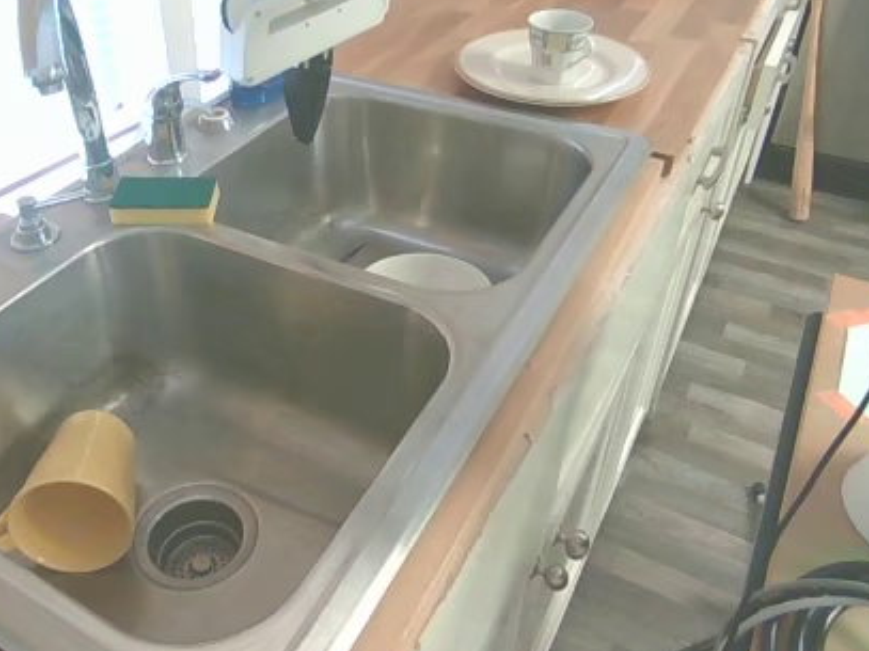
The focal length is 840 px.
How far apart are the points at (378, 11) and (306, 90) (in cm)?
10.9
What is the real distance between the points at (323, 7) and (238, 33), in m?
0.100
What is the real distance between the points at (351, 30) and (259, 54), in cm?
12.3
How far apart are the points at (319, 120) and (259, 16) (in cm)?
16.1
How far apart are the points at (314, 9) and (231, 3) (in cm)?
9.4
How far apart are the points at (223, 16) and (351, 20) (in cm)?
14.9
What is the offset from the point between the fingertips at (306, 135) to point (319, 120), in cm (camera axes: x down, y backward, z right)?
-1.3, 1.3, 1.3
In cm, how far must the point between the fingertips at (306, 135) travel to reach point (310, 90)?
5.8
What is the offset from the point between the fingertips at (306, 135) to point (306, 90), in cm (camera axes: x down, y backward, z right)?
-3.6, 4.9, 0.1
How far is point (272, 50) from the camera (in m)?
0.721
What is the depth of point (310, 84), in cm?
79.4
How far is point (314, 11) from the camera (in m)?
0.747
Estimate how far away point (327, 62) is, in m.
0.800
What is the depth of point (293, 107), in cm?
81.3
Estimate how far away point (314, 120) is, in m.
0.824
